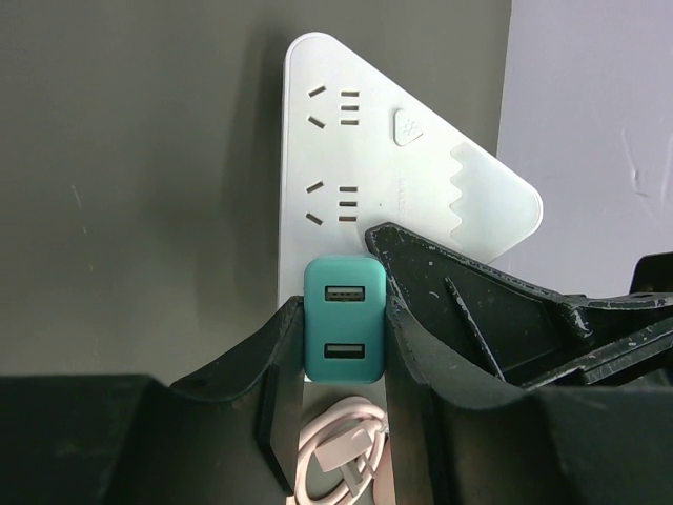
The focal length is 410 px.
Prompt: Is the plug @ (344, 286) less than 1 cm in width? Answer yes or no.
Response: no

Prompt: Say whether the white adapter appears up or down from the plug in the image.
Response: up

